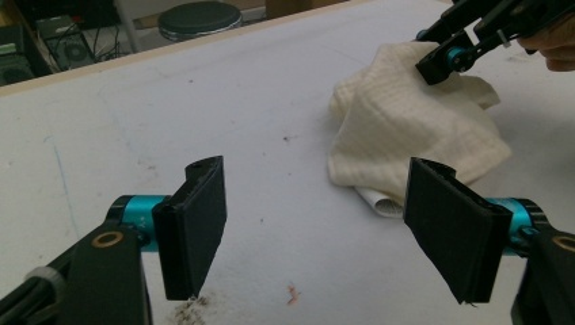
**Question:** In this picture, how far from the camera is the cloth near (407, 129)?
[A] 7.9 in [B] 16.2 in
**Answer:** [A] 7.9 in

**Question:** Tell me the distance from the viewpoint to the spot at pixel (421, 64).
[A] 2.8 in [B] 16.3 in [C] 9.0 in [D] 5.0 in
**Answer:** [C] 9.0 in

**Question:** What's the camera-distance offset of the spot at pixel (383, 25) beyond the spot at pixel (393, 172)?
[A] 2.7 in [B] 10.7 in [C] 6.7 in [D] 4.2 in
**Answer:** [B] 10.7 in

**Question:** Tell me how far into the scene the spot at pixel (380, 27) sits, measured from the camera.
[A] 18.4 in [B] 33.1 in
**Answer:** [A] 18.4 in

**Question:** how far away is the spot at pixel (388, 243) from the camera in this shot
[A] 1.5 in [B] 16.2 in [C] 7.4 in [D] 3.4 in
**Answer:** [C] 7.4 in

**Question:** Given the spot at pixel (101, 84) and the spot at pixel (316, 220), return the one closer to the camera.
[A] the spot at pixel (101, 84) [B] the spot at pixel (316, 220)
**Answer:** [B] the spot at pixel (316, 220)

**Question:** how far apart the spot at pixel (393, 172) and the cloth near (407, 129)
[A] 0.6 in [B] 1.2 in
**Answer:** [B] 1.2 in

